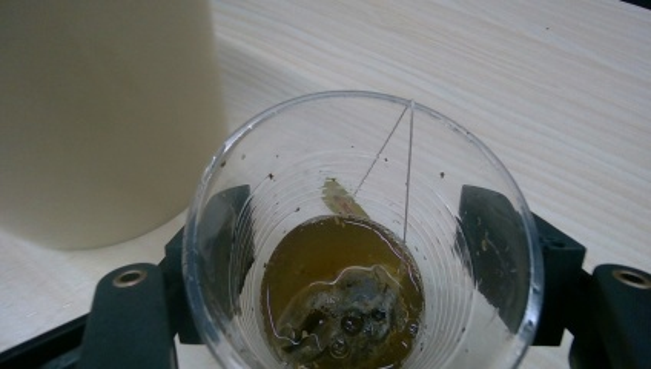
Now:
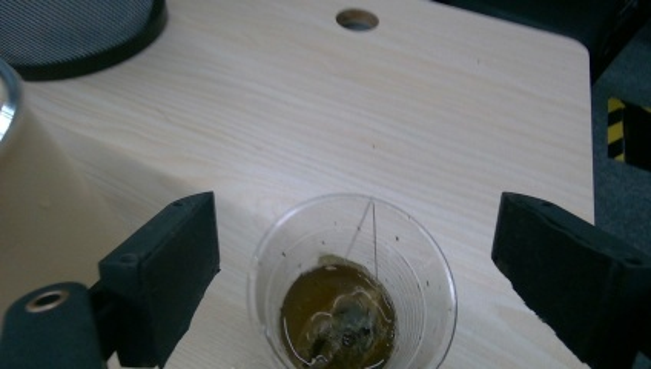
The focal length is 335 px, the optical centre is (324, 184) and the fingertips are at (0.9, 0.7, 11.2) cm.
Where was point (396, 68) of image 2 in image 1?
[448, 25]
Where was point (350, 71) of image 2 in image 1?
[396, 23]
